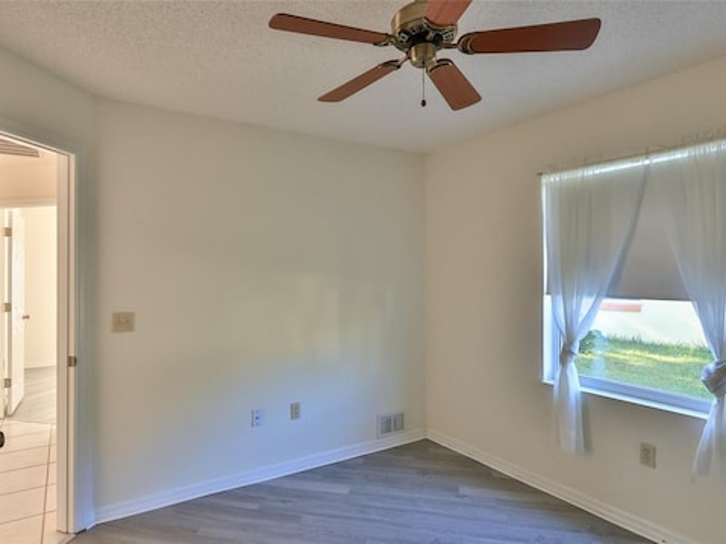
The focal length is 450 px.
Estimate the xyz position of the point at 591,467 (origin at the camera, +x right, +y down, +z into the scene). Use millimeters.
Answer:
(1361, 1171, 2759)

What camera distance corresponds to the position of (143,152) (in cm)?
261

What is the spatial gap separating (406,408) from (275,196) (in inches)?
81.8

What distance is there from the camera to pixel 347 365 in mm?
3476

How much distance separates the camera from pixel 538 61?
7.25 feet

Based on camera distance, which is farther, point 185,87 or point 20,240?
point 20,240

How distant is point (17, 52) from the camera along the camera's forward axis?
6.40 feet

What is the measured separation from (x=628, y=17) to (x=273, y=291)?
94.9 inches

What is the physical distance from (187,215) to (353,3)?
1676 mm

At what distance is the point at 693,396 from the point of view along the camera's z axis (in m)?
2.39

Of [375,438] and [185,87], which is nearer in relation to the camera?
[185,87]

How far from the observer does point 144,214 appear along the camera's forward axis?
2.62 meters

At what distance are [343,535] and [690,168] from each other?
2.60 metres

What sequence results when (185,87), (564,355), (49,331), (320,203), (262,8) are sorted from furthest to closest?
(49,331) → (320,203) → (564,355) → (185,87) → (262,8)

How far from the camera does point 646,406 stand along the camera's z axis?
8.26ft

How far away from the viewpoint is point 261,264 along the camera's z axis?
3.06m

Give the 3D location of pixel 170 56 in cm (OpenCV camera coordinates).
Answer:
(-90, -101, 203)

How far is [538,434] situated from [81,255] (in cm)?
304

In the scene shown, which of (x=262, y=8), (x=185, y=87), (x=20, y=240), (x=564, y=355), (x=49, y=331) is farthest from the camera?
(x=49, y=331)

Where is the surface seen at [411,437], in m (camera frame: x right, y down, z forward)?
(0.40, 1.40, 3.81)

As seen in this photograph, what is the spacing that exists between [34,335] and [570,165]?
22.8 ft

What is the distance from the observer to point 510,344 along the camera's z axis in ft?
10.6

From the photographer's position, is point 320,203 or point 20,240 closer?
point 320,203
